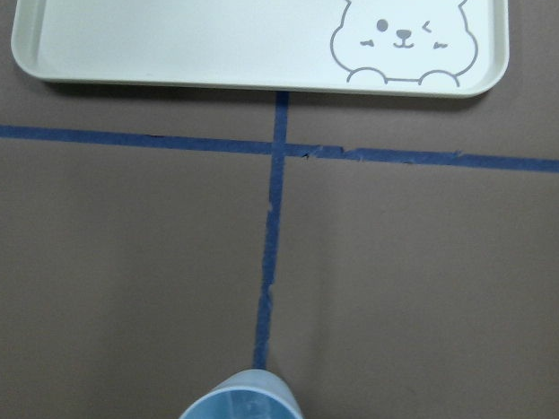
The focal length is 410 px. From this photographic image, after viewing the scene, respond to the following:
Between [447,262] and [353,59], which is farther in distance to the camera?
[353,59]

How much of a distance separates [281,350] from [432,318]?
110mm

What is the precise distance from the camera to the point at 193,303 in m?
0.302

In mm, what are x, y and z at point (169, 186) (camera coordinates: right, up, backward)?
(-84, 18, -314)

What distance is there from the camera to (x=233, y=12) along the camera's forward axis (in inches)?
13.04

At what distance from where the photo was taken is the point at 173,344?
0.298 meters

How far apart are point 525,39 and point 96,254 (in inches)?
14.45

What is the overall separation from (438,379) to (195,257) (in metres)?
0.192

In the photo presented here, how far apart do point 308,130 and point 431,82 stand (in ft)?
0.334

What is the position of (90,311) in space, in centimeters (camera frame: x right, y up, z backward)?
(-13.8, -7.5, -30.4)

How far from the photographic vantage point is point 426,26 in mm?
324

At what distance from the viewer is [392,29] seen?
32.4 centimetres

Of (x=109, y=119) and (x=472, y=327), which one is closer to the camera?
(x=472, y=327)

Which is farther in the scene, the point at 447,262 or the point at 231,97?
the point at 231,97

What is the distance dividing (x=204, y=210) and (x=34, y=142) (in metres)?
0.145

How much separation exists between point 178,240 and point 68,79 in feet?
0.496

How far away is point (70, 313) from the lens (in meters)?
0.304

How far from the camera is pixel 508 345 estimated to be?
29.0 centimetres

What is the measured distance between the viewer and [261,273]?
11.92 inches

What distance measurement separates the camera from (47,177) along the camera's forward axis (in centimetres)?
31.9

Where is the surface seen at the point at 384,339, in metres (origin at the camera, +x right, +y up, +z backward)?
(0.074, -0.092, -0.293)
